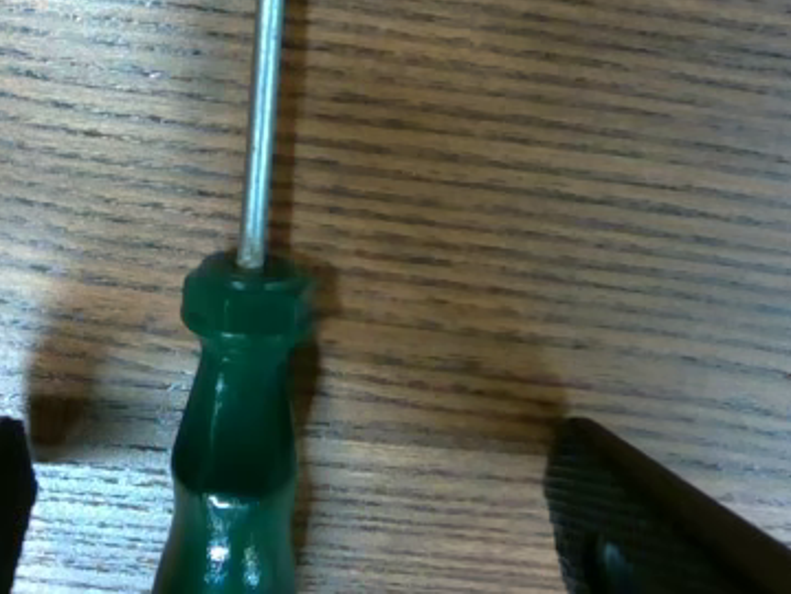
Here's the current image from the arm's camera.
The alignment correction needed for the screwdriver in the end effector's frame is 0.5 centimeters to the left and 2.8 centimeters up.
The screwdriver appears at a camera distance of 8.0 centimeters.
